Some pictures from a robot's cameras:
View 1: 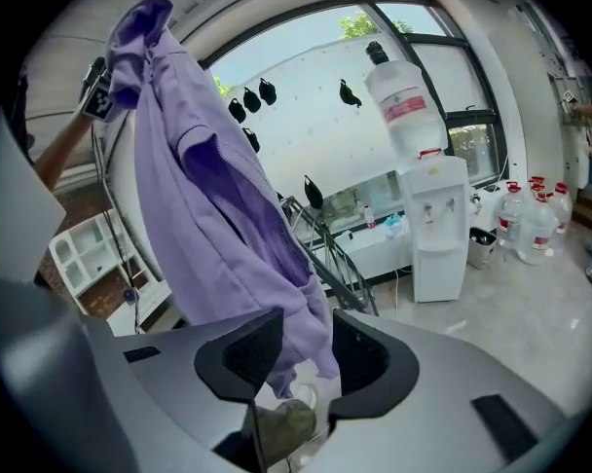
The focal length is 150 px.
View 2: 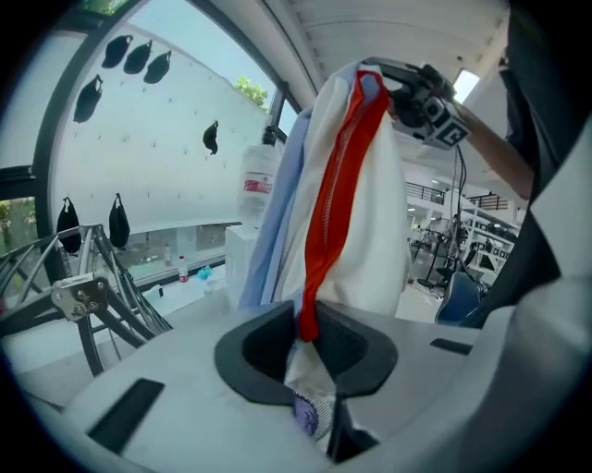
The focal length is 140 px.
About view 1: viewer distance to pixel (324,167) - 112.4 cm.
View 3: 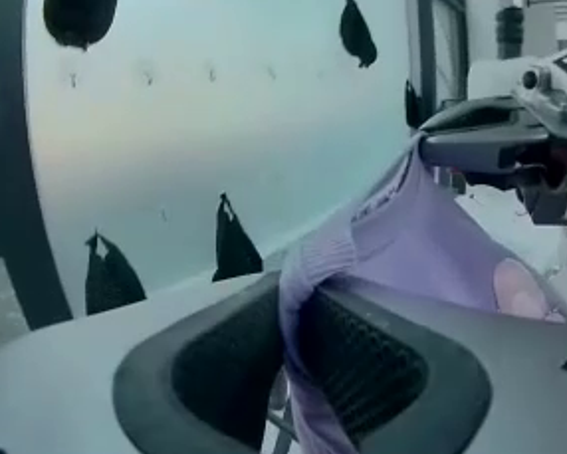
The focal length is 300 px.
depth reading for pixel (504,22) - 59.5 cm.
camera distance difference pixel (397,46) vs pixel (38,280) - 75.6 cm.
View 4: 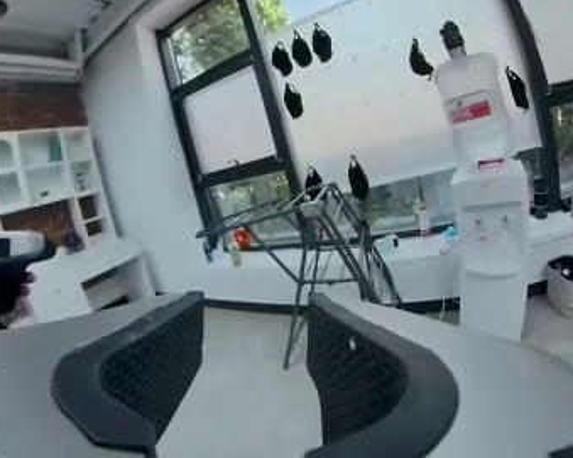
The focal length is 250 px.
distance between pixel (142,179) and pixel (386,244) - 201.3 cm.
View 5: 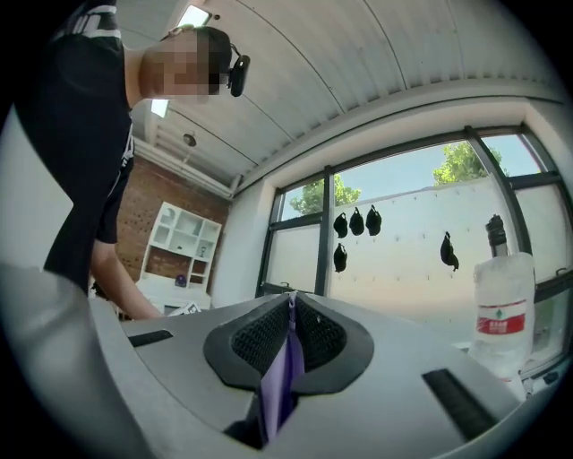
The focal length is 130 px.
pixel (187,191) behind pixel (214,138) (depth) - 43.4 cm.
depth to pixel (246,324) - 6.0 cm.
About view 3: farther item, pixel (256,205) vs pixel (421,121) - Pixel (421,121).
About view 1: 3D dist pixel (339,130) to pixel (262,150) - 65.2 cm.
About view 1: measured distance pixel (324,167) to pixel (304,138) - 27.9 cm.
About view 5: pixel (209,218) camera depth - 232.1 cm.
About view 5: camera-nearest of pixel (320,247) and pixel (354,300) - Pixel (354,300).
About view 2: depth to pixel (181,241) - 88.3 cm.
